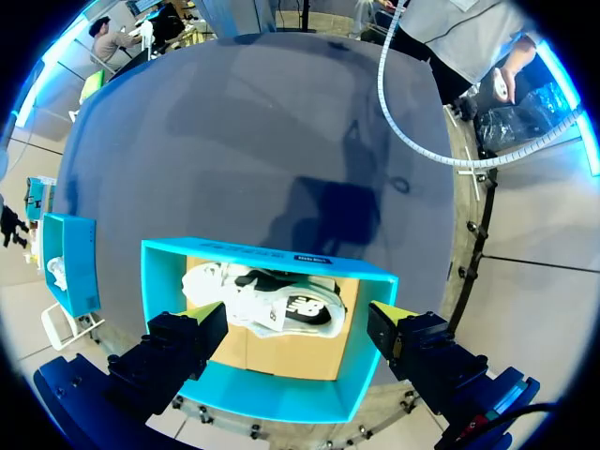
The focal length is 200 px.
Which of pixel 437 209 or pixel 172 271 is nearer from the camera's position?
pixel 172 271

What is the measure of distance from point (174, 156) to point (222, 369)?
19.84 inches

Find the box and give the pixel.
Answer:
(267,251)

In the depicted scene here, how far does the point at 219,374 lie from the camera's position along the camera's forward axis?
32.3 centimetres

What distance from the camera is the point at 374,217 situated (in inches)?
14.63

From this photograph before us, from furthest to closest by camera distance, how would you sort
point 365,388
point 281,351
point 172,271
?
point 281,351
point 172,271
point 365,388

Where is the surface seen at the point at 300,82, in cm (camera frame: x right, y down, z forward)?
(0.5, -34.6, 37.6)

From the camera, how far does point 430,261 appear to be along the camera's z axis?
1.214 ft

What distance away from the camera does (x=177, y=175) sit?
1.229 ft

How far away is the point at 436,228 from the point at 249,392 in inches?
20.91

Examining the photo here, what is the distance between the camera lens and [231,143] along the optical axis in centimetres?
37.5

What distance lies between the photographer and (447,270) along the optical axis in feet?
1.21

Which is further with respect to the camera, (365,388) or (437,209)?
(437,209)

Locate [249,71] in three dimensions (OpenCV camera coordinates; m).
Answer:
(-0.125, -0.404, 0.377)

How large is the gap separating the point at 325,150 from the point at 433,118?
13.12 inches

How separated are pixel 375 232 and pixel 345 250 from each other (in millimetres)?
71

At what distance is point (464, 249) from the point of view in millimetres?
1156

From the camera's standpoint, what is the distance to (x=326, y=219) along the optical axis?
0.37 m
